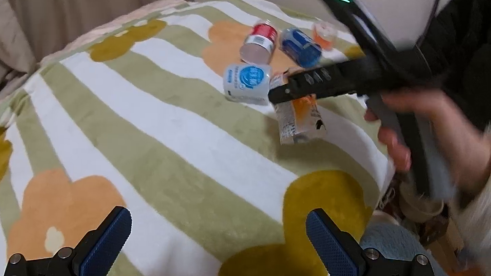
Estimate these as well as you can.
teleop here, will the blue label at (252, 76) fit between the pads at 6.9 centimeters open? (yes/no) Yes.
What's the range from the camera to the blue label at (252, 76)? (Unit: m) 0.306
